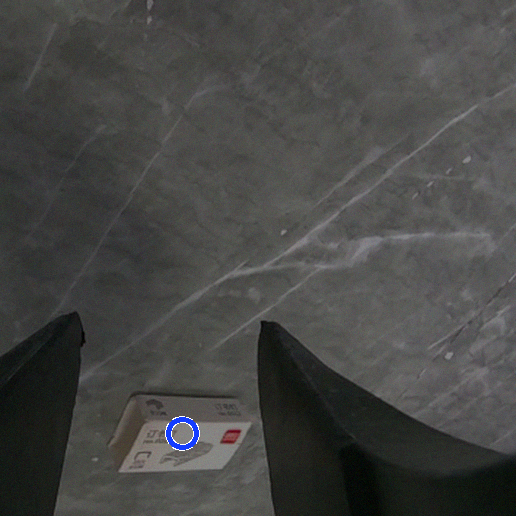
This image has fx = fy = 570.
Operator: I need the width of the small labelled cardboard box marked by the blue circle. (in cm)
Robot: Probably around 3.5 centimetres.
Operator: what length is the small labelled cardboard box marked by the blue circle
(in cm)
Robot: 5.8 centimetres.
